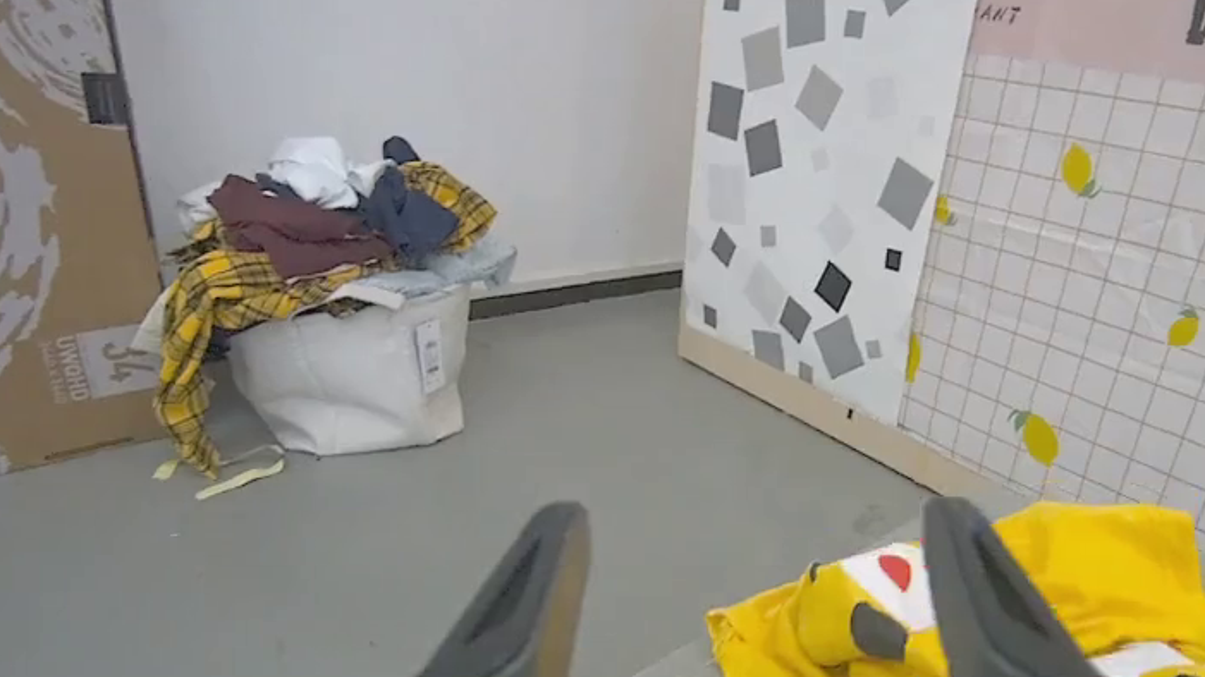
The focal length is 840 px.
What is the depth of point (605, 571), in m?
1.078
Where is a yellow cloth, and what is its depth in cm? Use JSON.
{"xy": [822, 645], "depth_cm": 36.4}
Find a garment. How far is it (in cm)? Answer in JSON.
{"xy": [310, 236], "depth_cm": 109.3}
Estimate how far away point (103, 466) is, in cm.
120.4
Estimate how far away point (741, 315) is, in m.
1.503
